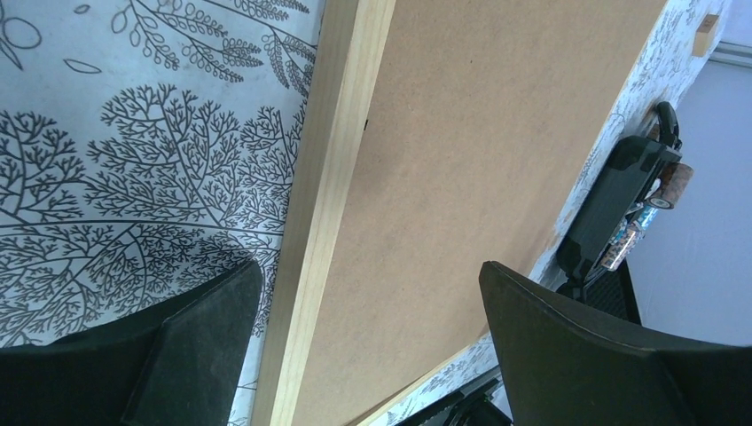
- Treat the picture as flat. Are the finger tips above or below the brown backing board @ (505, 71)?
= below
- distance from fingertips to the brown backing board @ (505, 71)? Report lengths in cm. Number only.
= 13.0
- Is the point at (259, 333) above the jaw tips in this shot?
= no
